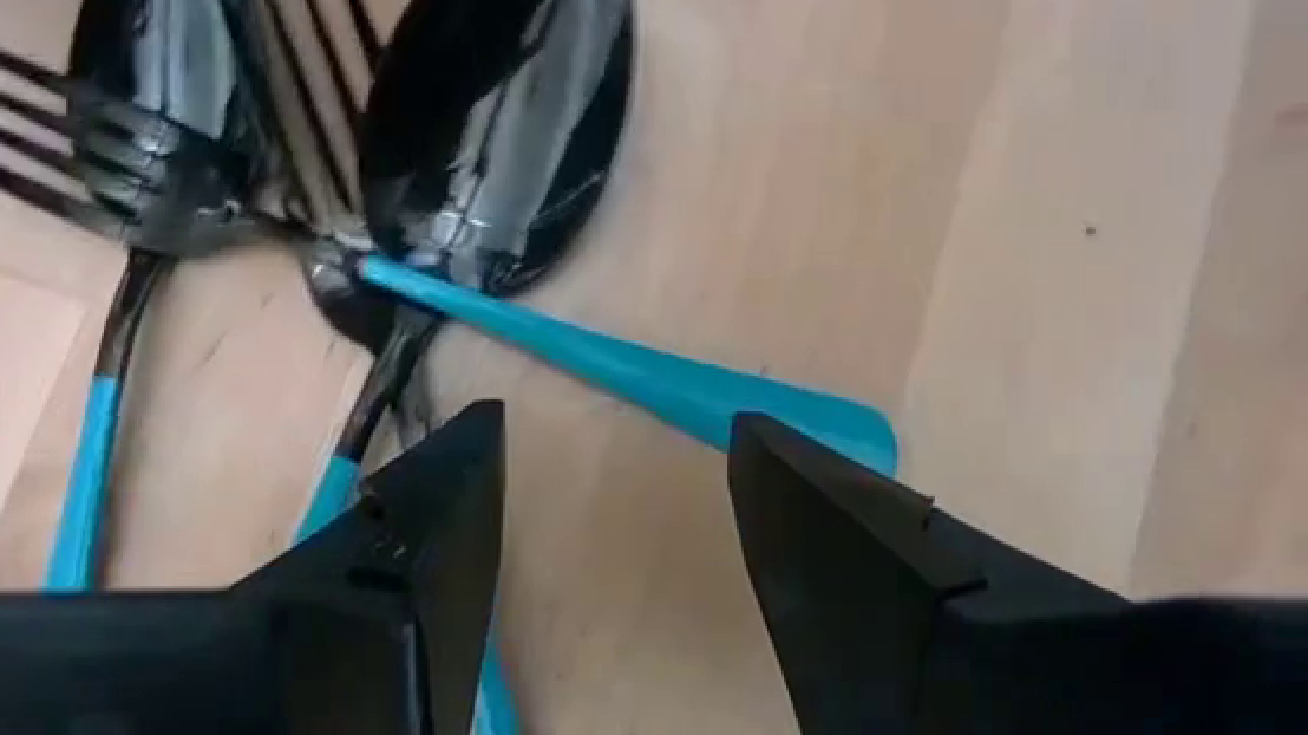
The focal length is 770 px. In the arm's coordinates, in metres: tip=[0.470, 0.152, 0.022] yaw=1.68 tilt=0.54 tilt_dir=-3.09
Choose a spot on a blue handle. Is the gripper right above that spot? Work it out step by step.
Blue handle: pixel (626, 369)
Spot straight below the gripper: (620, 455)
Error right in the picture: about 0.001 m
Error up in the picture: about 0.014 m
Picture right, in the arm's axes = (cos(yaw), sin(yaw)) = (cos(1.68), sin(1.68)) = (-0.109, 0.994)
Picture up, in the arm's axes = (-sin(yaw), cos(yaw)) = (-0.994, -0.109)
Move = error right * picture right + error up * picture up = 0.001 * (-0.109, 0.994) + 0.014 * (-0.994, -0.109) = (-0.014, -0.001) m
Target = tip + move = (0.470, 0.152) + (-0.014, -0.001) = (0.456, 0.151) m
Length of the move = sqrt((-0.014)^2 + (-0.001)^2) = 0.014 m
Lined up (within 0.02 m)? 0.014 < 0.02, so yes
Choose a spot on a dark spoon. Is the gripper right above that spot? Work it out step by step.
Dark spoon: pixel (499, 100)
Spot straight below the gripper: (620, 455)
Error right in the picture: about -0.020 m
Error up in the picture: about 0.050 m
Picture right, in the arm's axes = (cos(yaw), sin(yaw)) = (cos(1.68), sin(1.68)) = (-0.109, 0.994)
Picture up, in the arm's axes = (-sin(yaw), cos(yaw)) = (-0.994, -0.109)
Move = error right * picture right + error up * picture up = -0.020 * (-0.109, 0.994) + 0.050 * (-0.994, -0.109) = (-0.048, -0.025) m
Target = tip + move = (0.470, 0.152) + (-0.048, -0.025) = (0.422, 0.127) m
Length of the move = sqrt((-0.048)^2 + (-0.025)^2) = 0.054 m
Lined up (within 0.02 m)? 0.054 >= 0.02, so no
